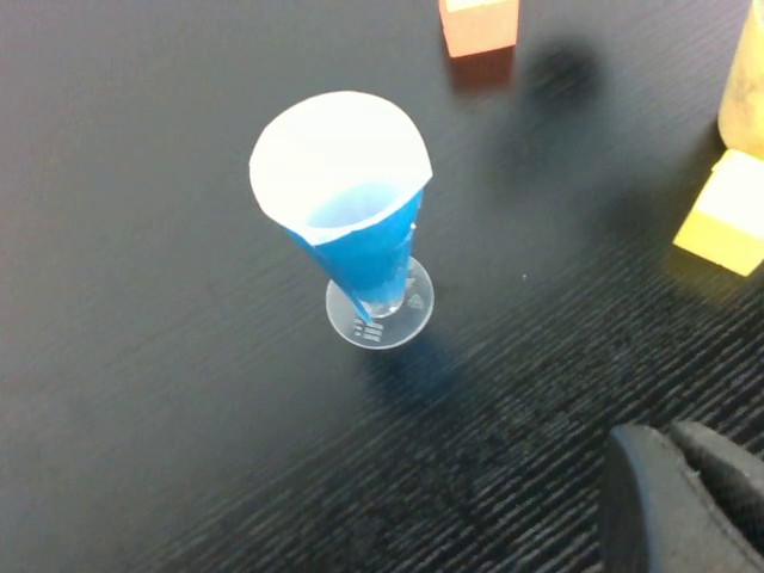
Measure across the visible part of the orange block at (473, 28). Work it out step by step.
Real size ≈ 4.0 cm
Edges: (444, 28), (517, 28)
Size in the image = 517 − 444 = 73 px
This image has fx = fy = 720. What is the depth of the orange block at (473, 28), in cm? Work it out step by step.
Depth = focal length × real size / size in the image = 720 × 4.0 / 73 = 39.5 cm
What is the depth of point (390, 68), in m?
0.414
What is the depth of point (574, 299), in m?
0.345
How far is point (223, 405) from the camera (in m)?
0.343
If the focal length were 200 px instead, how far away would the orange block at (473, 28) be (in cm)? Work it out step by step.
Depth = focal length × real size / size in the image = 200 × 4.0 / 73 = 11.0 cm
